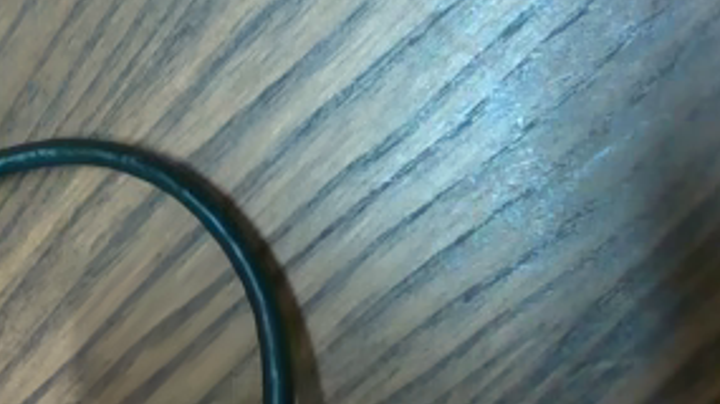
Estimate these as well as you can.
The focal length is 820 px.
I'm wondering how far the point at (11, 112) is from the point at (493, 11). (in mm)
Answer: Just about 86 millimetres.
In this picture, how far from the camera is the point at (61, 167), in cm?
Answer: Roughly 14 centimetres.
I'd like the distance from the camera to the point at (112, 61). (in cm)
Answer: I'd estimate 14 centimetres.
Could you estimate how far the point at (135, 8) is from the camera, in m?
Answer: About 0.13 metres from the camera.
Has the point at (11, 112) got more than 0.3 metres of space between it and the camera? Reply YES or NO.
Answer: NO.
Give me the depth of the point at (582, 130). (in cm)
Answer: 12 centimetres, roughly.
